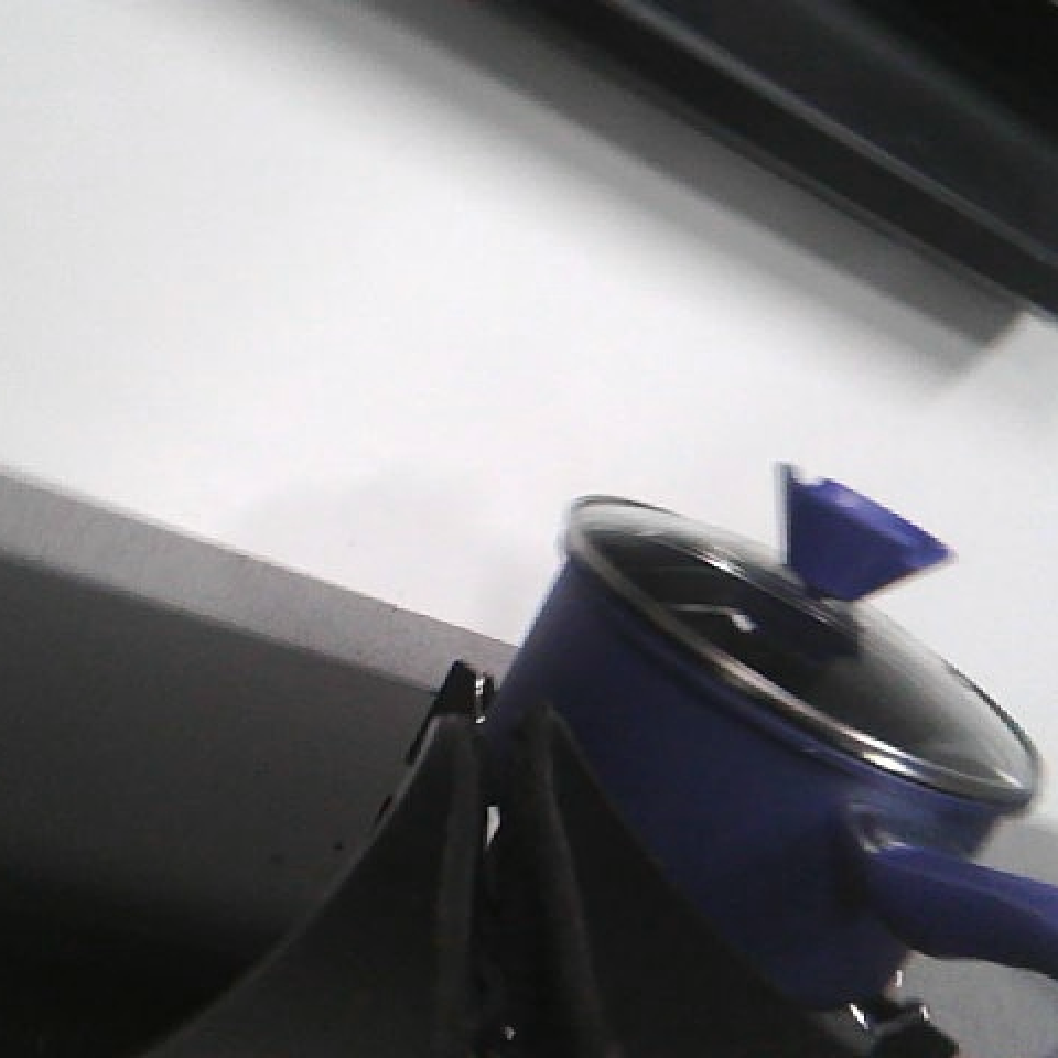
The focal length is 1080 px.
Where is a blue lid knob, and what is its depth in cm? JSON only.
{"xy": [849, 549], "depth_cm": 33.4}
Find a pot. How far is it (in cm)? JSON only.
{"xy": [812, 772], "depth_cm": 29.4}
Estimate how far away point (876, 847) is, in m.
0.281
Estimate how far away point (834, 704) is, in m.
0.301
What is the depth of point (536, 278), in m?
0.575
